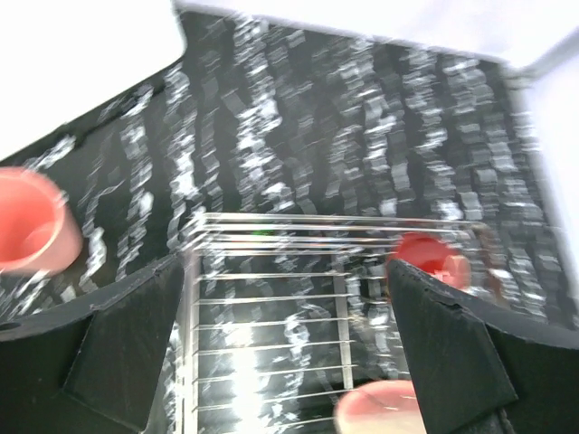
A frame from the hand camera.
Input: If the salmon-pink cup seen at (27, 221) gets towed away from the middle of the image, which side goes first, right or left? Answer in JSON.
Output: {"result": "left"}
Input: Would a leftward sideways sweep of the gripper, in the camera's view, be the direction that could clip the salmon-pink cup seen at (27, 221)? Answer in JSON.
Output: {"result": "yes"}
